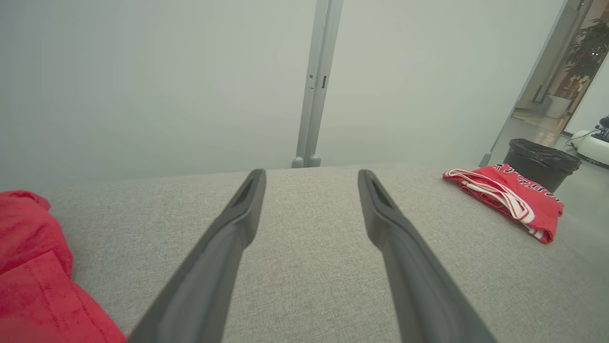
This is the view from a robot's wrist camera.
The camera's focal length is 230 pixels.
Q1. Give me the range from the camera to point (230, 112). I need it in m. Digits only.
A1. 0.626

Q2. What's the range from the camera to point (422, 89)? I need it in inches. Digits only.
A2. 32.3

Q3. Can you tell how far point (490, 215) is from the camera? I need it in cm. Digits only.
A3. 38.1

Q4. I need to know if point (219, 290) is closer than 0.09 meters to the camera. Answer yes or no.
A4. yes

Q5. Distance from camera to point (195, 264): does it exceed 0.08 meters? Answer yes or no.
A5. no

